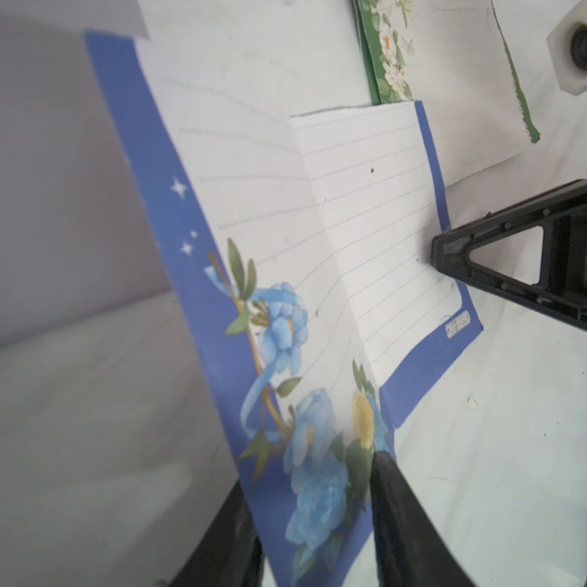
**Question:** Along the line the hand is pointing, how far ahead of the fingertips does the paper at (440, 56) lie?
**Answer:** Roughly 6.6 inches ahead of the tips.

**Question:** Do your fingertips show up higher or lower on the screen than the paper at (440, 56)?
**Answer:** The fingertips are lower in the picture.

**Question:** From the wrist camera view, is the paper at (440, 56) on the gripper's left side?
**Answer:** No.

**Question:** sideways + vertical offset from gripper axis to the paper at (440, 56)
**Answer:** It's 2.7 inches to the right and 4.5 inches up in the gripper's frame.

